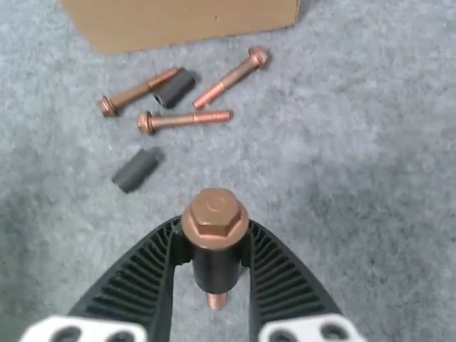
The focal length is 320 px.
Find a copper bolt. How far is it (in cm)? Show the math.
Location: (257, 60)
Edges: (209, 102), (264, 49)
Size in the image = √((264 − 209)² + (102 − 49)²) = 76 px
Real size ≈ 6.5 cm
Depth = focal length × real size / size in the image = 320 × 6.5 / 76 = 27.4 cm
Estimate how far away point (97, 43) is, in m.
0.285
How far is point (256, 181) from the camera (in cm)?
24.8
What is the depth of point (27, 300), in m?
0.238
